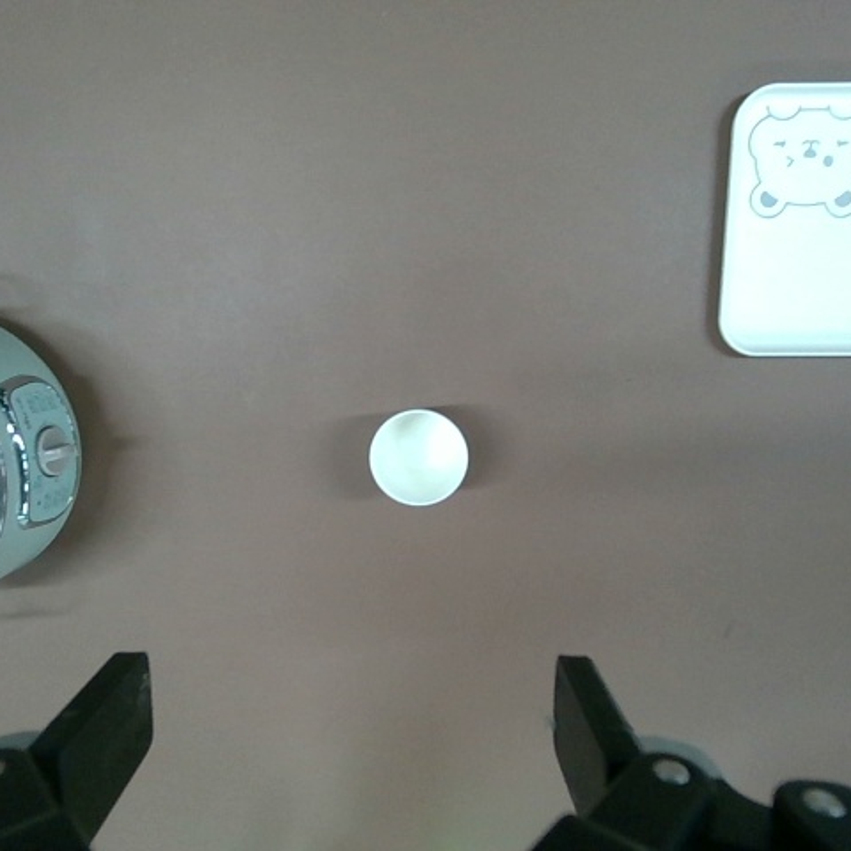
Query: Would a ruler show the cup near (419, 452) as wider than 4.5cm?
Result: yes
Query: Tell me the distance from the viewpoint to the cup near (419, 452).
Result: approx. 54.8cm
